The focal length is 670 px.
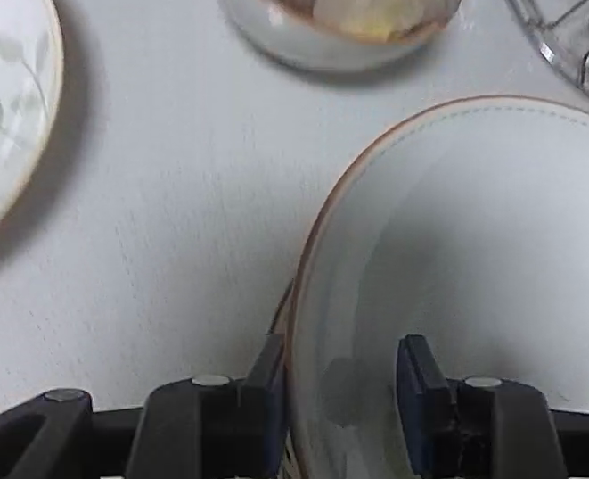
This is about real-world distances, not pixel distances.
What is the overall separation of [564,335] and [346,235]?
9.3cm

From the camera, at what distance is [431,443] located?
0.346 feet

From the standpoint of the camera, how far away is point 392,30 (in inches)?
10.11

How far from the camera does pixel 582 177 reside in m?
0.205

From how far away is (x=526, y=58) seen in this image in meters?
0.379

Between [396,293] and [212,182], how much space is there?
0.128 metres

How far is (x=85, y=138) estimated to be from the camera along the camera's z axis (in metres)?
0.271

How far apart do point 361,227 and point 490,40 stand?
0.837 feet

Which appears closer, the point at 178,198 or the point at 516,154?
the point at 516,154

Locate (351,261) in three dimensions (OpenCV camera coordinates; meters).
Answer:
(0.014, 0.005, 0.165)

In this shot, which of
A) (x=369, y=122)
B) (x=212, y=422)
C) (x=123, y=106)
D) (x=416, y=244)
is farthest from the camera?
(x=369, y=122)

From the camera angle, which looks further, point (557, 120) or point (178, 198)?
point (178, 198)

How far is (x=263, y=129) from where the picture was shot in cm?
30.1

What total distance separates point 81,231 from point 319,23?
12.3cm

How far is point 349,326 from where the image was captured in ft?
0.527

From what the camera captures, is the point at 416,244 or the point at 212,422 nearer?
the point at 212,422

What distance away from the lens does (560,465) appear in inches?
3.05

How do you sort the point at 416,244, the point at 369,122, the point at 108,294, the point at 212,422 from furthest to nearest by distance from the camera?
the point at 369,122, the point at 108,294, the point at 416,244, the point at 212,422

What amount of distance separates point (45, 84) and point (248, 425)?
0.185 m

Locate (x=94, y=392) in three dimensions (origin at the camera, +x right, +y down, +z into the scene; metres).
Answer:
(-0.075, 0.057, 0.238)

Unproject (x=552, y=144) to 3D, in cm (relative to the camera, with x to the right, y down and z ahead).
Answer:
(8.1, -2.9, 19.9)

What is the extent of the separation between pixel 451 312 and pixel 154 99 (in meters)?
0.165

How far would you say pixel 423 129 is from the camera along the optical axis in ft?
0.593
